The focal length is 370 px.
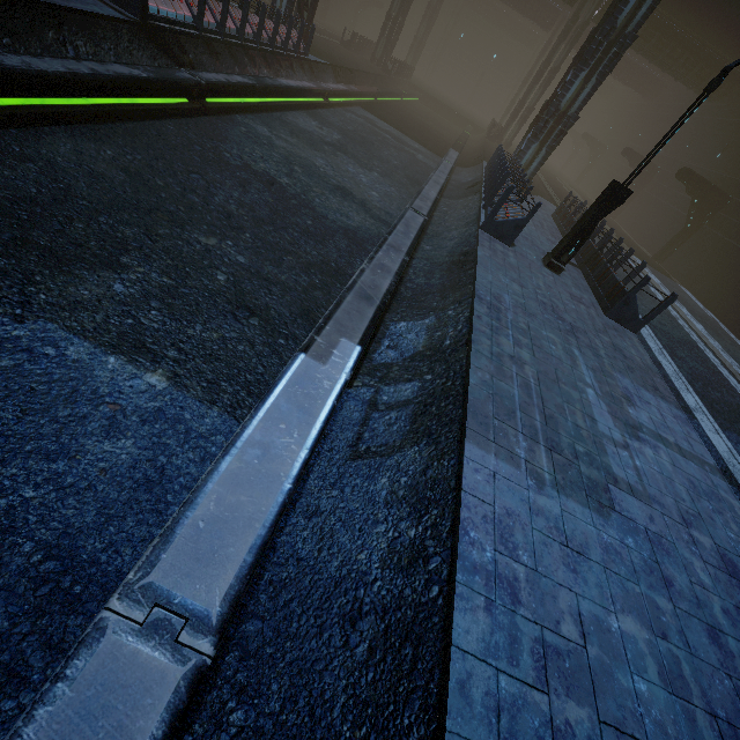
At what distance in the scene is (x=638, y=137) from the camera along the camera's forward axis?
4038 cm

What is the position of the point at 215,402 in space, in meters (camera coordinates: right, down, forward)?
(-1.74, 0.37, 4.16)

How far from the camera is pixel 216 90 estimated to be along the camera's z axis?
10.4 meters

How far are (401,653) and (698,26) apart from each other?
41248 millimetres

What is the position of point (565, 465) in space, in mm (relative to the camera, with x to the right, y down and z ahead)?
(2336, 1137, 4410)

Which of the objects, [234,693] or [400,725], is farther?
[234,693]

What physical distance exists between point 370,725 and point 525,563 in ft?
5.47

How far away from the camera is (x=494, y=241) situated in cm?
1005

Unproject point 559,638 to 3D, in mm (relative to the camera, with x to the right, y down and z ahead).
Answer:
(1442, 2051, 2822)

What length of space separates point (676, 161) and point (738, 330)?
20967 millimetres

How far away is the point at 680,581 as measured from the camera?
391 cm

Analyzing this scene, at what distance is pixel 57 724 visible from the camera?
1.76m

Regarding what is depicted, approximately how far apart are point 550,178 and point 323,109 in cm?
2745

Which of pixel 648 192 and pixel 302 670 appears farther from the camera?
pixel 648 192

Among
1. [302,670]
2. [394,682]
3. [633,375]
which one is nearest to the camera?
[394,682]

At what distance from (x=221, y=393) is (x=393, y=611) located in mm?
2856

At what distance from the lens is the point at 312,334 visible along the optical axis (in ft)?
14.9

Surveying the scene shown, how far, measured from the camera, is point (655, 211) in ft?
98.4

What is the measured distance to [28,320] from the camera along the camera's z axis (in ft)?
12.6

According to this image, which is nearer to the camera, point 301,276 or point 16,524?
point 16,524

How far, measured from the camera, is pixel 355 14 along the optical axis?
53969mm

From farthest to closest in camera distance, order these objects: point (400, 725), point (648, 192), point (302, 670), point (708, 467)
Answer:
point (648, 192) → point (708, 467) → point (302, 670) → point (400, 725)

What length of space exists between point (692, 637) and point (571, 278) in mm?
9815
